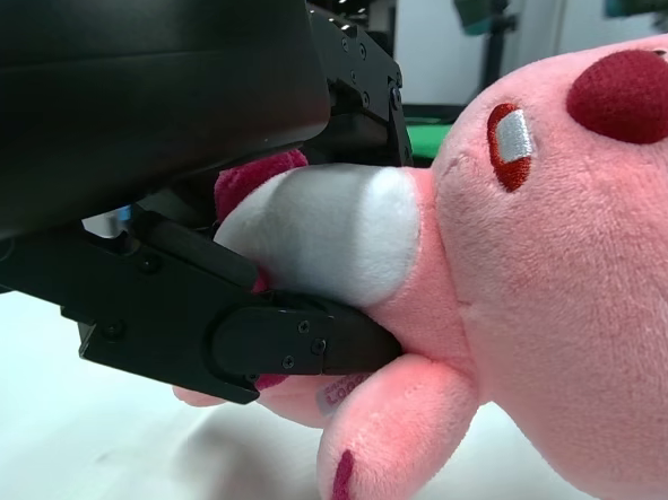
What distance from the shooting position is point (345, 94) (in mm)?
117

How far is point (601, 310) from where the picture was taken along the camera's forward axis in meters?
0.080

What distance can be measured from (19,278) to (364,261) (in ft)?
0.217

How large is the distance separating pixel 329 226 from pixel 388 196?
0.016 m

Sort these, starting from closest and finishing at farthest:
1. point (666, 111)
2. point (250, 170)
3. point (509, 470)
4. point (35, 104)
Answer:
point (35, 104), point (666, 111), point (250, 170), point (509, 470)

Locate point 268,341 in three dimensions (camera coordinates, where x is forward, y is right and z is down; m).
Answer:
(0.096, -0.014, 0.020)

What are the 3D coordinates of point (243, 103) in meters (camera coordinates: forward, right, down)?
(0.071, -0.014, -0.023)

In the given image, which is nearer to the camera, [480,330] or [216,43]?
[216,43]

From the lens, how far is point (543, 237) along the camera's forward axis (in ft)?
0.275

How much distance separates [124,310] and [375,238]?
5.4cm

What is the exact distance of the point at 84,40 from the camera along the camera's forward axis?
5.5cm

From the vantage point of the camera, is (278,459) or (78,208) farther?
(278,459)

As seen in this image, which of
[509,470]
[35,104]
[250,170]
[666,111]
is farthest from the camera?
[509,470]

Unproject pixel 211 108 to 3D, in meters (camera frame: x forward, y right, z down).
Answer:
(0.067, -0.018, -0.021)

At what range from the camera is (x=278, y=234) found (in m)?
0.116

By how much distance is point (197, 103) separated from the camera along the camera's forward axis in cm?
6.5

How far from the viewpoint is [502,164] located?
0.294 ft

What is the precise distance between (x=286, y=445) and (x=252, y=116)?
0.205m

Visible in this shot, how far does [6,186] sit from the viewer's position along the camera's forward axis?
5.5cm

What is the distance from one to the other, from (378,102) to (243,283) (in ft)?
0.220

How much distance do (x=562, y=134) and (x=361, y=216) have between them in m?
0.045

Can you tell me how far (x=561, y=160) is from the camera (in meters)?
0.084

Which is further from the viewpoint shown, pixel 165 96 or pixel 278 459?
pixel 278 459
